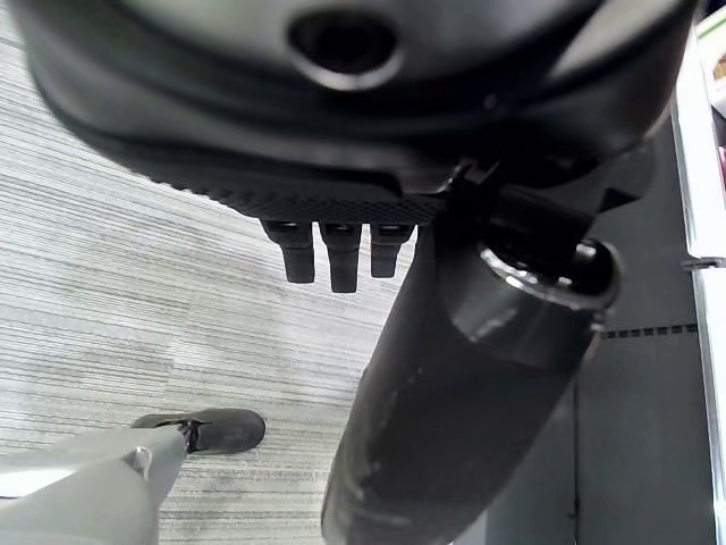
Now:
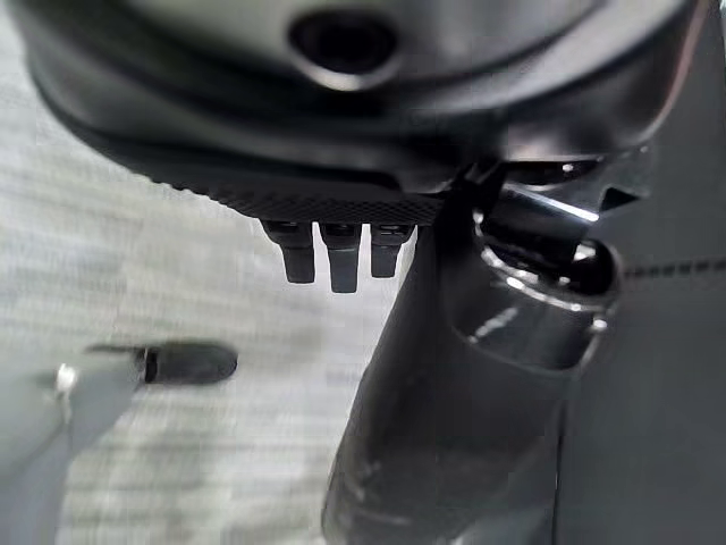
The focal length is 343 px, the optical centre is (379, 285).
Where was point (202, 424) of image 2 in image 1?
[236, 488]
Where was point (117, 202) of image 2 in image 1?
[169, 290]
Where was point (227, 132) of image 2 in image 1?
on the gripper
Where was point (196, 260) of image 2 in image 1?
[234, 336]
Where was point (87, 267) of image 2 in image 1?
[142, 348]
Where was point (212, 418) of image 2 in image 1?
[245, 483]
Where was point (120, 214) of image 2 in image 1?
[172, 300]
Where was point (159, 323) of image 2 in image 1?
[201, 394]
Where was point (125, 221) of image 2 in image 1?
[175, 306]
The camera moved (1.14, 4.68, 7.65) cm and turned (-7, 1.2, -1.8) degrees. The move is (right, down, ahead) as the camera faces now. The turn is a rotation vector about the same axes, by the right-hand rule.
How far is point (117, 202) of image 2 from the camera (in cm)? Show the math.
In image 1: (169, 290)
Lens distortion: small
Corrected for the turn = (169, 290) rotated by (7, -1.2, 1.8) degrees = (158, 241)
Shift in x = 158 - 117 = 41 px
Pixels from centre = 158 - 379 = -221 px
Depth = (focal length · move right - pixels from centre · move ahead) / shift = (343 · 1.14 - (-221) · 7.65) / 41 = (391.02 - (-1690.65)) / 41 = 2081.67 / 41 = 50.8 cm
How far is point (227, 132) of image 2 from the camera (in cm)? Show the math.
In image 1: it moves with the camera, so can't triangulate
Depth ≈ 5.2 cm
